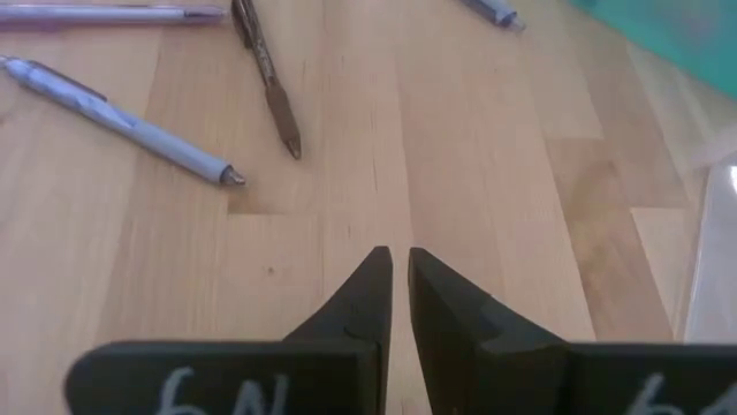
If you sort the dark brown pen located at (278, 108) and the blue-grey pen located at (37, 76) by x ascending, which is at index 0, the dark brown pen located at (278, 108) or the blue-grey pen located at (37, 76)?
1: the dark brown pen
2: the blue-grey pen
2
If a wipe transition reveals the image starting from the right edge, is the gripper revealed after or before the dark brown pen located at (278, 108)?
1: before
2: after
1
